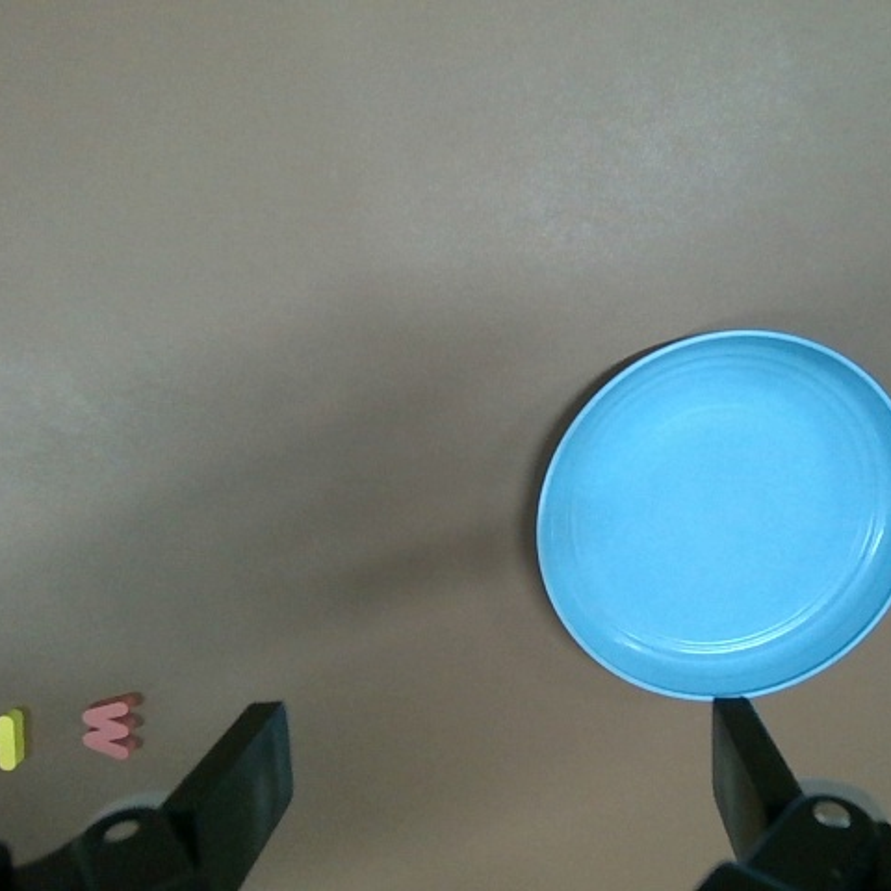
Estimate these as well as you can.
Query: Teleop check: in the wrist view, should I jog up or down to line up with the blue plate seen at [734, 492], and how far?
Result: 1.1cm up
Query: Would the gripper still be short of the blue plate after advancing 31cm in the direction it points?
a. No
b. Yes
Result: a.
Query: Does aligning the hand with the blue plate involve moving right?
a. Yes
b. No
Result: a.
